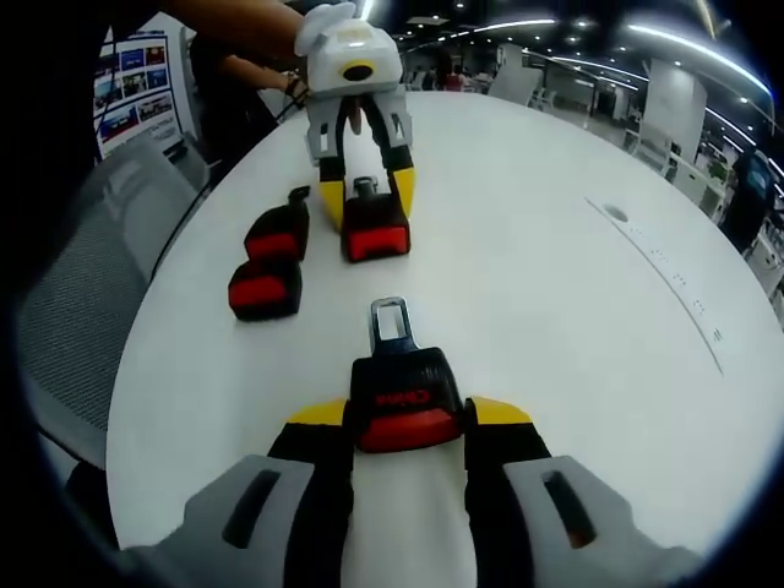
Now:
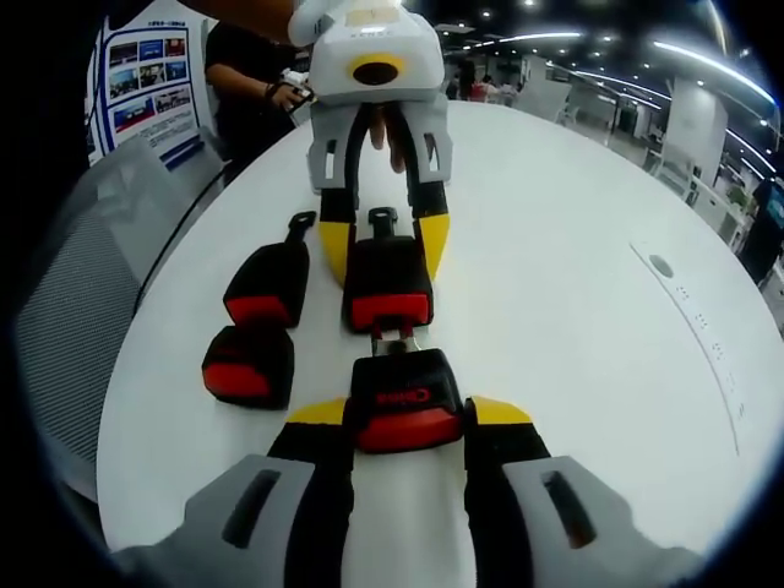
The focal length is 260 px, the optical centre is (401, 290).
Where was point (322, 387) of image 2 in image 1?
[326, 299]
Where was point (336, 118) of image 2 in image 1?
[326, 107]
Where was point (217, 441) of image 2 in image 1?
[234, 358]
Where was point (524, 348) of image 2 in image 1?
[485, 264]
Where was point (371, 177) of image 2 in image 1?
[353, 155]
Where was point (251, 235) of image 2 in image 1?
[254, 208]
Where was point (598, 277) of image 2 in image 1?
[551, 220]
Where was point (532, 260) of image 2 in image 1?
[491, 208]
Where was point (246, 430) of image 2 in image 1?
[262, 342]
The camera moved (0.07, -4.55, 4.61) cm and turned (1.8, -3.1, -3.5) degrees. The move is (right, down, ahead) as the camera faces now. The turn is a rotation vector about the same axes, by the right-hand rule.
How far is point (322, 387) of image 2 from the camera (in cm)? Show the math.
In image 1: (326, 299)
Lens distortion: too large to triangulate
Estimated depth ~ 13.4 cm
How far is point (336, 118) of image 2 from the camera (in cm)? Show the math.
In image 1: (326, 107)
Lens distortion: too large to triangulate
Estimated depth ~ 13.7 cm
